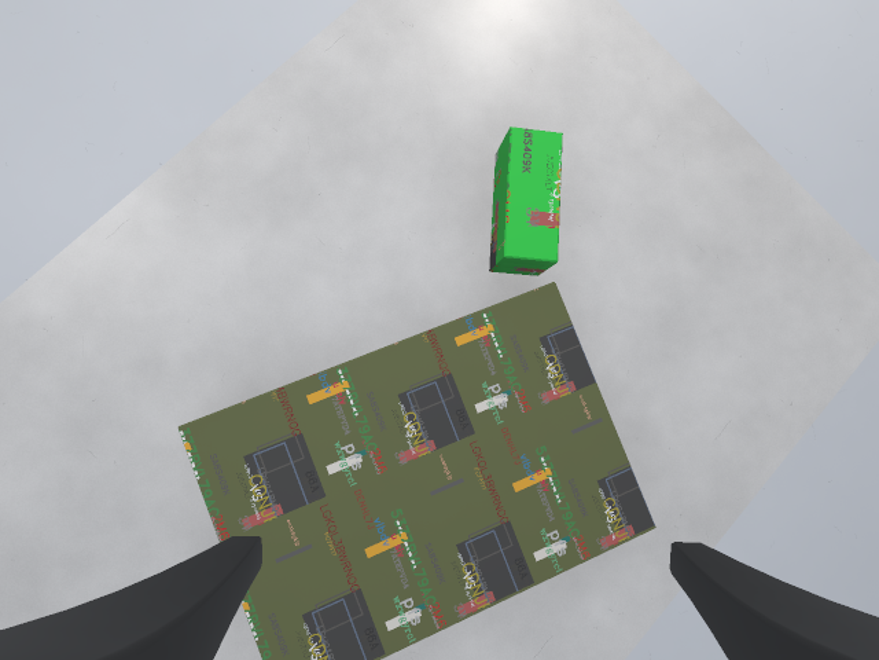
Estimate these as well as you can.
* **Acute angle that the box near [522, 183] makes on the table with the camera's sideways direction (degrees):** 86
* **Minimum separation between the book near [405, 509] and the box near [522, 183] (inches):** 0.3
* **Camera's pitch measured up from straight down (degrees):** 10
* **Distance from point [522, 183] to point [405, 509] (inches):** 6.9
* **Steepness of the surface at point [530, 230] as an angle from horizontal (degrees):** 0
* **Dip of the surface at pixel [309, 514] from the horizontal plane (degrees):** 0
